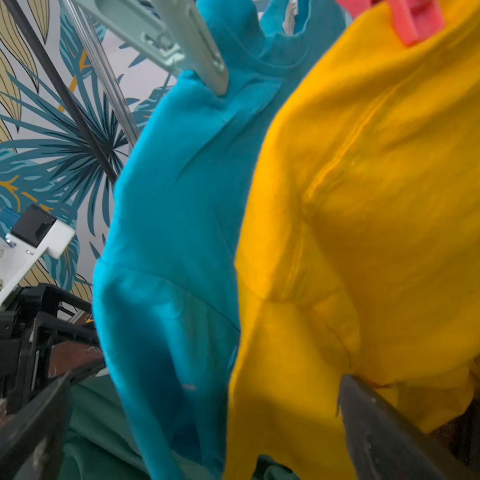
- Does the hand's line of travel pass the yellow t-shirt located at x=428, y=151 at a distance of 4 cm or less?
A: Yes
B: No
- B
- State the distance between the gripper fingertips and the red-pink clothespin located at x=412, y=29.
A: 8.5 cm
B: 19.2 cm
C: 12.8 cm
D: 5.6 cm
- C
- Please say if the teal clothespin located at x=172, y=39 is on the left or right of the tool.
A: right
B: left
- B
